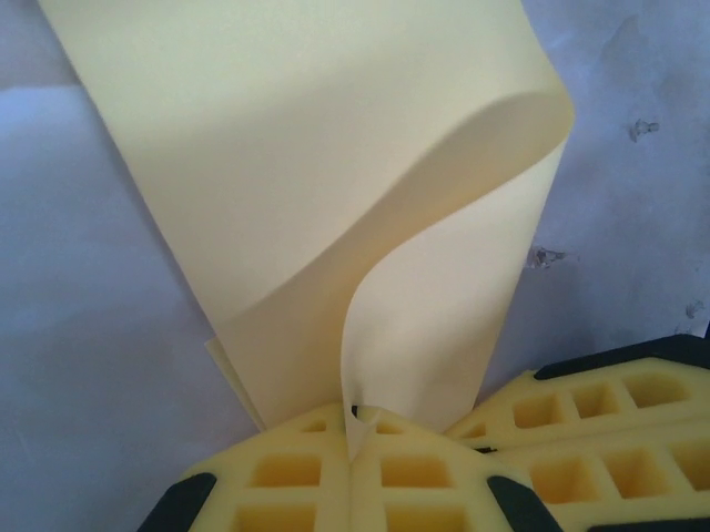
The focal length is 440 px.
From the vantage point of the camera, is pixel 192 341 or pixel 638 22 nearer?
pixel 192 341

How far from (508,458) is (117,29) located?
0.104m

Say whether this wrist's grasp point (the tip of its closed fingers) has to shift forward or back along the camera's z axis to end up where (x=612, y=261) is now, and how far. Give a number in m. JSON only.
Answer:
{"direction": "forward", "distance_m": 0.037}

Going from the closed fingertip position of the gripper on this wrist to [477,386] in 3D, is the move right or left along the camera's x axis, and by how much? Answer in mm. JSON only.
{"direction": "right", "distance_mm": 30}

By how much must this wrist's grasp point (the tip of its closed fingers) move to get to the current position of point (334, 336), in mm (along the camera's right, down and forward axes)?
(-3, -21, -6)

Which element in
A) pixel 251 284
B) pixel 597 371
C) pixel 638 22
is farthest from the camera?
pixel 638 22

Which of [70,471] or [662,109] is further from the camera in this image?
[662,109]

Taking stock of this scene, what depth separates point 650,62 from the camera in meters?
0.127

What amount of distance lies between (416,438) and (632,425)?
4.5cm

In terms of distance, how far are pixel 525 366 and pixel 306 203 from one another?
78mm

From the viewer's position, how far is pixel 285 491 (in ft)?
0.198

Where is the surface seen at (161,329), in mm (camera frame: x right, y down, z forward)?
(-33, 11, 76)

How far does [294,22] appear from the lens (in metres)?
0.080

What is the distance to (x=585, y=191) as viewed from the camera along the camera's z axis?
0.121m

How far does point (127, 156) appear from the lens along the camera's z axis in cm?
7.1

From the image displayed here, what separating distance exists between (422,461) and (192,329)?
1.81 inches

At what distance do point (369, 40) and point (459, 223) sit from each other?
1.60 inches

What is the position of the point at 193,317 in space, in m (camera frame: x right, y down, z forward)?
(-0.028, 0.009, 0.078)

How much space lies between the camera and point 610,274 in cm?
13.1

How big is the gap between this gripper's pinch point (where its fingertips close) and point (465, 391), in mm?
29

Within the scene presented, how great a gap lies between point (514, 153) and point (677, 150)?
7.9 centimetres

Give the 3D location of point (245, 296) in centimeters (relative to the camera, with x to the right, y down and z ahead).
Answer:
(-1.9, 0.5, 8.0)

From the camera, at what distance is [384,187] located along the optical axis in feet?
0.289

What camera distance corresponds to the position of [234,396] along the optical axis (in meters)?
0.083

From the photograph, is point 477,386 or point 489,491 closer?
point 489,491

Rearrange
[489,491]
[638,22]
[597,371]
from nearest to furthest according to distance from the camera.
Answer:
1. [489,491]
2. [597,371]
3. [638,22]

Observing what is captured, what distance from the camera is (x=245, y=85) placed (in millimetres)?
77
